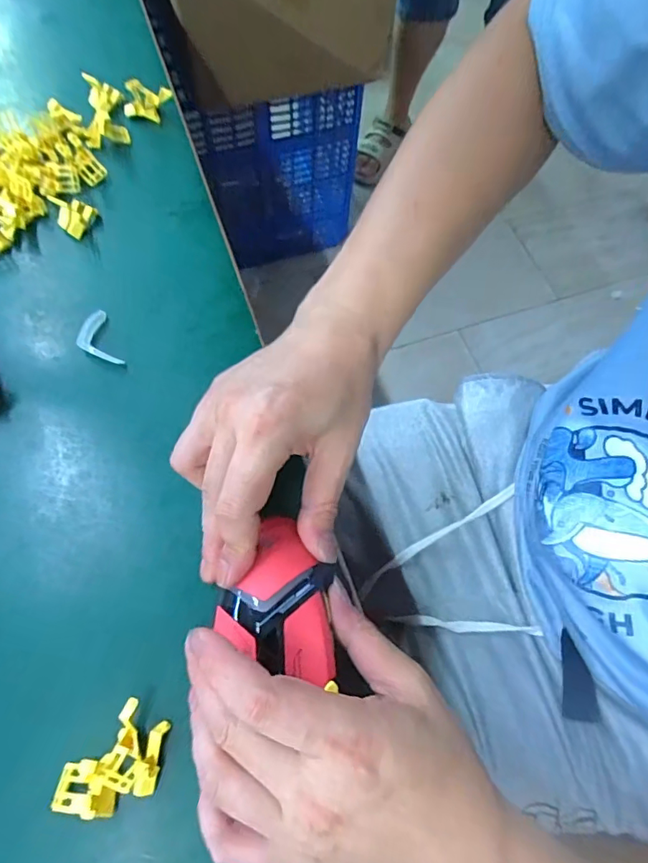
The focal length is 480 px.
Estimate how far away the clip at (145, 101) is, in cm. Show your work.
Edge pixels: (125, 88), (173, 98)
Actual size ~ 4.4 cm
Size in pixels = sqrt((173 - 125)**2 + (98 - 88)**2) = 49 px
Depth = focal length * actual size / size in pixels = 480 * 4.4 / 49 = 43.1 cm
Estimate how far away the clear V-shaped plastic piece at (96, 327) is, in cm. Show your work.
Edge pixels: (99, 309), (120, 366)
Actual size ~ 4.3 cm
Size in pixels = sqrt((120 - 99)**2 + (366 - 309)**2) = 61 px
Depth = focal length * actual size / size in pixels = 480 * 4.3 / 61 = 33.8 cm
